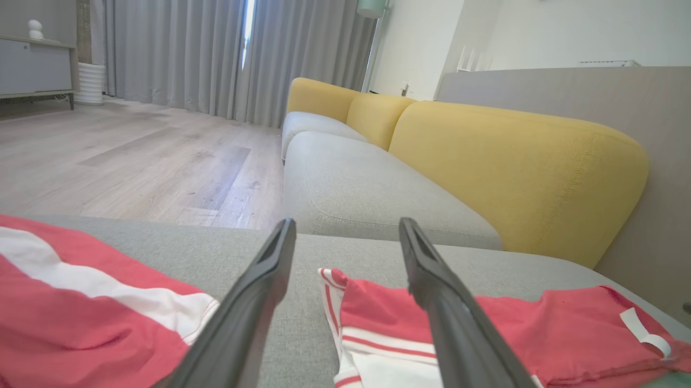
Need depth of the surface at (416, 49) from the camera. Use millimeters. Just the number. 2105
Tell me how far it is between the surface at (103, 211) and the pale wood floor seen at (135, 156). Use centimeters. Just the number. 70.0
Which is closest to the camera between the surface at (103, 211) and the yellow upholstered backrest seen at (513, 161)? yellow upholstered backrest seen at (513, 161)
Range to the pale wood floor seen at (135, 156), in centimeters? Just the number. 146.3
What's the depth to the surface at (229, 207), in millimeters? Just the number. 1182
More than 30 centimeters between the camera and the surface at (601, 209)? Yes
